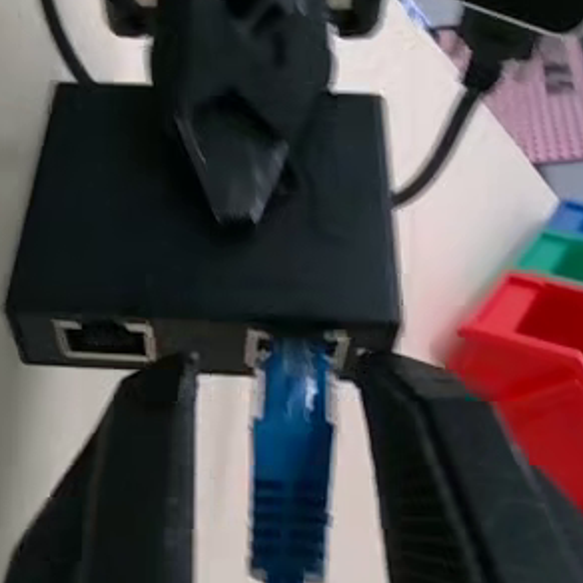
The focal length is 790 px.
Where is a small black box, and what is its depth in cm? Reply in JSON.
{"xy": [126, 276], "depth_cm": 12.1}
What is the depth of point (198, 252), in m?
0.122
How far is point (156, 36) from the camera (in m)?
0.132
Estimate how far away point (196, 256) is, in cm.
12.2
